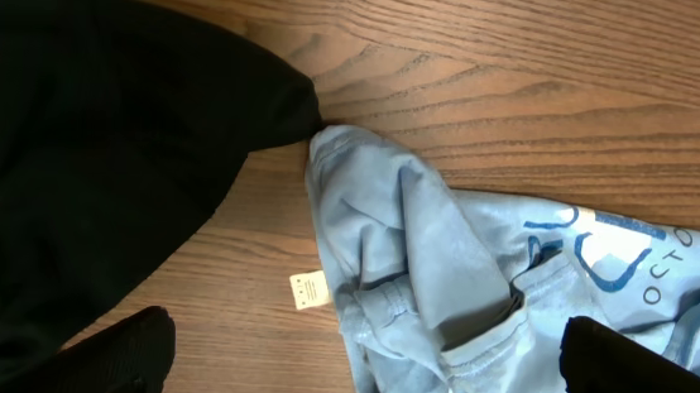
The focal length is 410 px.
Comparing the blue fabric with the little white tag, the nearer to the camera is the blue fabric.
